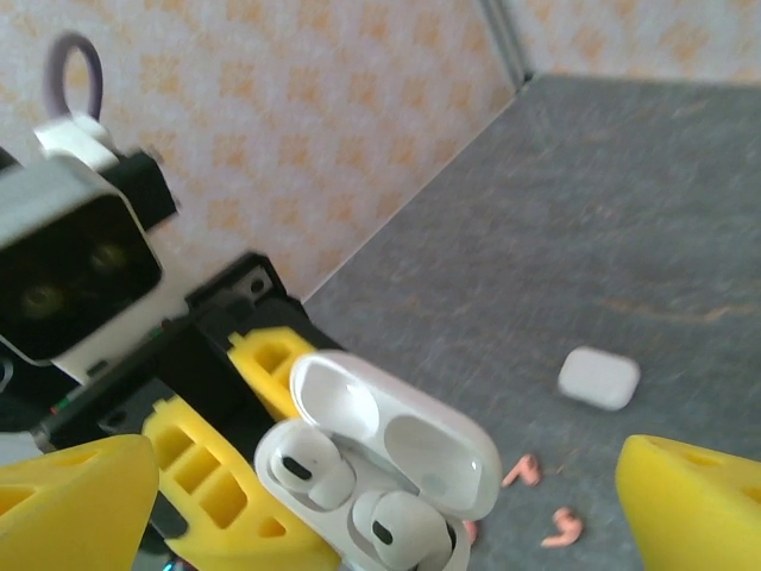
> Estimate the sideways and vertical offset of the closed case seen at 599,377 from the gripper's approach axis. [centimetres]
17.7 right; 16.6 down
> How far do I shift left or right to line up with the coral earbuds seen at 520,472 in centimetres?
11.1 right
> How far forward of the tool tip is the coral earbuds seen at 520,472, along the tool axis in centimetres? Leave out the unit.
20.6
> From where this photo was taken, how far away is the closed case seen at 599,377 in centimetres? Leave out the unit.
38.2
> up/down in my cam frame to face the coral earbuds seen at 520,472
down
